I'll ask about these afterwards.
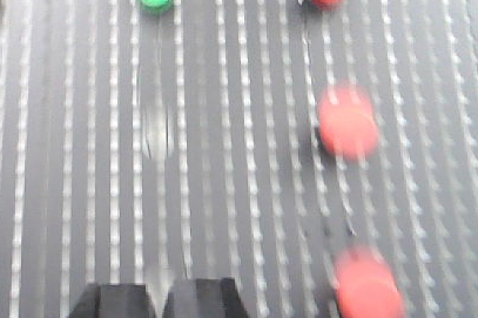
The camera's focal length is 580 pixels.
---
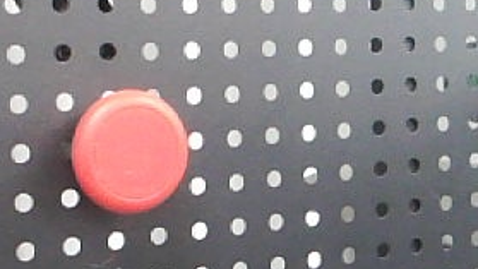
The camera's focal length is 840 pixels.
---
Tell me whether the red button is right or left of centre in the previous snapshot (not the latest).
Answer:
right
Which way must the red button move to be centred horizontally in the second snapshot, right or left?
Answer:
right
